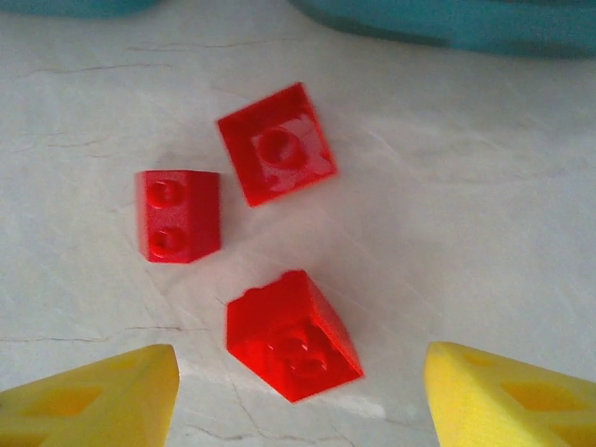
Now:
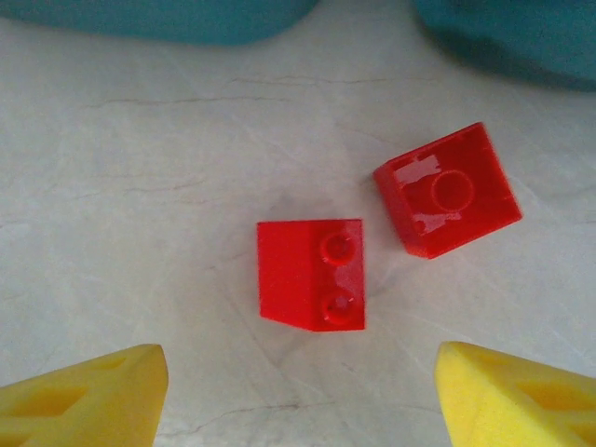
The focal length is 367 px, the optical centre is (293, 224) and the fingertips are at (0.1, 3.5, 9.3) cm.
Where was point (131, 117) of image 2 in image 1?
[52, 84]
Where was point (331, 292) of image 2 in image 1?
[159, 231]
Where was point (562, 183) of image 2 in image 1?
[426, 141]
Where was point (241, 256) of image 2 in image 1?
[135, 202]
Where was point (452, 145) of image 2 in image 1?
[274, 104]
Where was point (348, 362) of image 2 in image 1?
[219, 297]
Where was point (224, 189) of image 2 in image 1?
[122, 145]
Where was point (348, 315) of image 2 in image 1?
[178, 251]
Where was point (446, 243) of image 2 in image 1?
[270, 193]
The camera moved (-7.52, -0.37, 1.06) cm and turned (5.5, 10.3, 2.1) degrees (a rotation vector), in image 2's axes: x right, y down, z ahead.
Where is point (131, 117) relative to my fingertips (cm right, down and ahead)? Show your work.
Same point in image 1: (52, 84)
Lens distortion: small
Corrected for the turn = (52, 84) rotated by (-5.5, -10.3, -2.1) degrees = (-51, 116)
Parallax in x = -51 - 131 = -182 px
Pixels from centre = -51 - 293 = -344 px
Depth = (focal length * move right - pixels from centre * move ahead) / parallax = (367 * (-7.52) - (-344) * 1.06) / (-182) = (-2759.84 - (-364.64)) / (-182) = -2395.2 / (-182) = 13.2 cm
Right of the camera = (x - centre x) * depth / focal length = (131 - 293) * 13.2 / 367 = -5.8 cm
Down from the camera = (y - centre y) * depth / focal length = (117 - 224) * 13.2 / 367 = -3.8 cm
From the fingertips = (right, down, depth) - fingertips = (-5.8, -3.8, 13.2) - (0.1, 3.5, 9.3) = (-5.9, -7.3, 3.9) cm
If I closed now, would that point be between the fingertips? no
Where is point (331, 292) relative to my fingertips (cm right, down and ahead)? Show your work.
Same point in image 1: (159, 231)
Lens distortion: small
Corrected for the turn = (159, 231) rotated by (-5.5, -10.3, -2.1) degrees = (78, 275)
Parallax in x = 78 - 331 = -253 px
Pixels from centre = 78 - 293 = -215 px
Depth = (focal length * move right - pixels from centre * move ahead) / parallax = (367 * (-7.52) - (-215) * 1.06) / (-253) = (-2759.84 - (-227.9)) / (-253) = -2531.94 / (-253) = 10.0 cm
Right of the camera = (x - centre x) * depth / focal length = (331 - 293) * 10.0 / 367 = 1.0 cm
Down from the camera = (y - centre y) * depth / focal length = (292 - 224) * 10.0 / 367 = 1.9 cm
From the fingertips = (right, down, depth) - fingertips = (1.0, 1.9, 10.0) - (0.1, 3.5, 9.3) = (0.9, -1.6, 0.7) cm
If I closed now, would that point be between the fingertips? maybe
